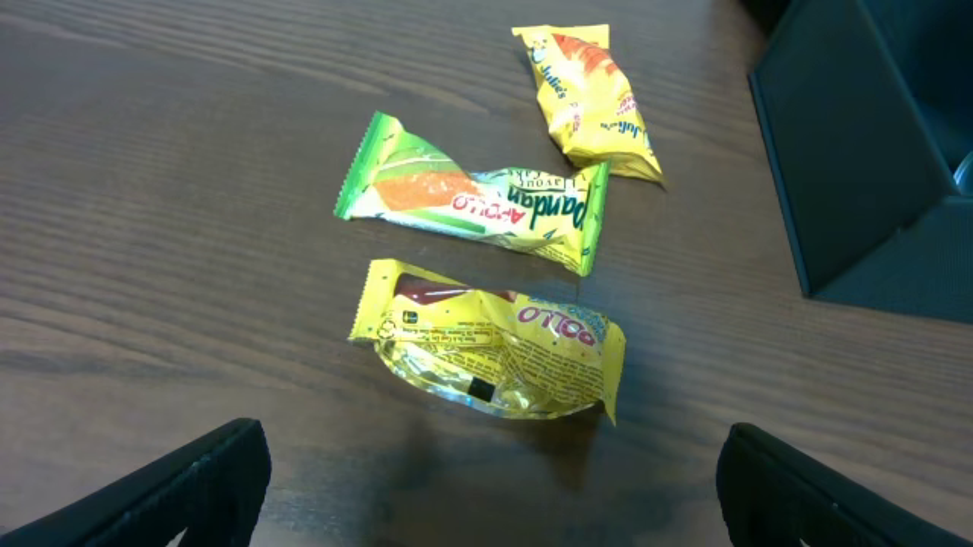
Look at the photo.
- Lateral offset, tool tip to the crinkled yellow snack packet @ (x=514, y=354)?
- Right by 0.4 inches
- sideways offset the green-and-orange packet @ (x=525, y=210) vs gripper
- Right by 0.6 inches
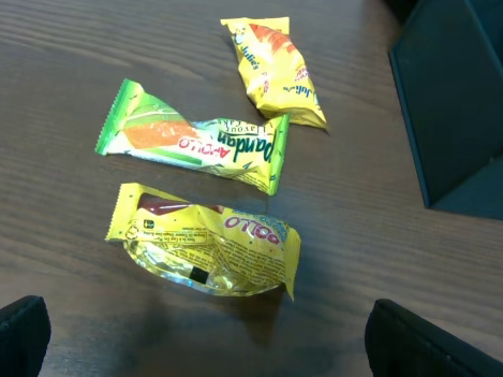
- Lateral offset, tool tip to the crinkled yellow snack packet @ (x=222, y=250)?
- Right by 0.4 inches
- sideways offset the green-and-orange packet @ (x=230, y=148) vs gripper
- Right by 0.6 inches
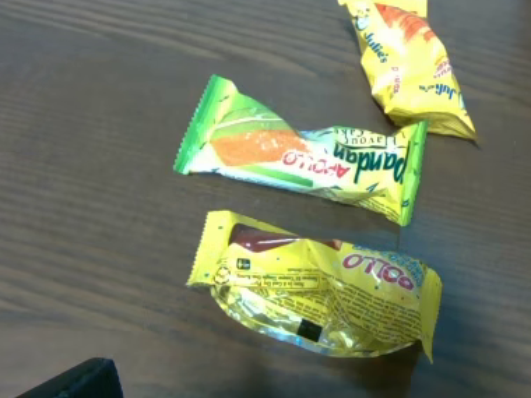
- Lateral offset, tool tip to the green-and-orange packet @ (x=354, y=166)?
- Right by 0.6 inches
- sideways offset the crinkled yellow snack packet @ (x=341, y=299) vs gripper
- Right by 0.3 inches
